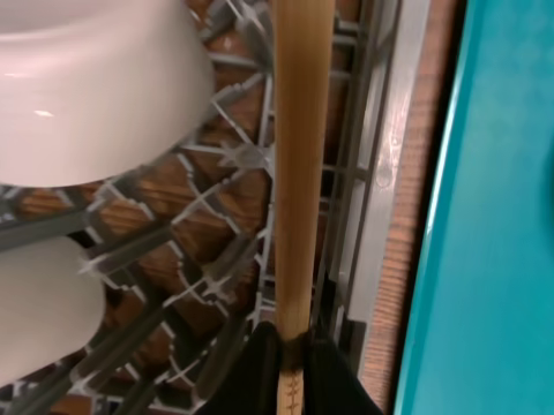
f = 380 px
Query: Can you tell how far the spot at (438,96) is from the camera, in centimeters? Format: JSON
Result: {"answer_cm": 21}
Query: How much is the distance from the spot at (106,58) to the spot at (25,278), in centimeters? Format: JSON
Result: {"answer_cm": 11}
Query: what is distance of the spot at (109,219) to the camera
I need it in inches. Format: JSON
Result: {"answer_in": 10}
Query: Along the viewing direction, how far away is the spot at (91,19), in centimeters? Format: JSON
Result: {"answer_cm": 13}
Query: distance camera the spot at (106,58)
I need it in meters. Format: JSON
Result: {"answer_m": 0.13}
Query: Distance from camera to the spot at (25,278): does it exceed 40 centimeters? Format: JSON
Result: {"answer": false}
